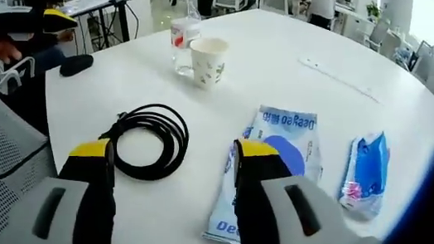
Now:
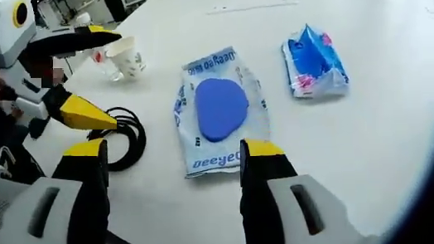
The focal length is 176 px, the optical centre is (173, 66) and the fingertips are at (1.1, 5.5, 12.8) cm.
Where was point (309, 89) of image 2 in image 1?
[353, 201]
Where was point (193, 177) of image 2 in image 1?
[211, 239]
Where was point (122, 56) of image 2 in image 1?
[206, 56]
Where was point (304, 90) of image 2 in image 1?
[348, 200]
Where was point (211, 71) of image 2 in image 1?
[285, 129]
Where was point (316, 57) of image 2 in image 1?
[374, 172]
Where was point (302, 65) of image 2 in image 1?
[359, 173]
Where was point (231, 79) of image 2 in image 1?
[300, 150]
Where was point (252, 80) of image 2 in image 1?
[317, 165]
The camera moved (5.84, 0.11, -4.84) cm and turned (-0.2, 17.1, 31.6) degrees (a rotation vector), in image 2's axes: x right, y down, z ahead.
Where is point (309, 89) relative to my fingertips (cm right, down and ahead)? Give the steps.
Match in image 1: (353, 201)
Lens distortion: too large to triangulate
Depth ≈ 18.1 cm
Right of the camera ≈ 18.1 cm
Down from the camera ≈ 3.0 cm
From the fingertips = (right, down, depth) − fingertips = (18.1, 3.0, 18.1) − (1.1, 5.5, 12.8) = (17.0, -2.5, 5.3) cm
Between the fingers? no
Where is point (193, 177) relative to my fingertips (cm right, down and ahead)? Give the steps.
Match in image 1: (211, 239)
Lens distortion: too large to triangulate
Depth ≈ 16.1 cm
Right of the camera ≈ 2.1 cm
Down from the camera ≈ 11.8 cm
From the fingertips = (right, down, depth) − fingertips = (2.1, 11.8, 16.1) − (1.1, 5.5, 12.8) = (1.0, 6.3, 3.3) cm
Between the fingers? no
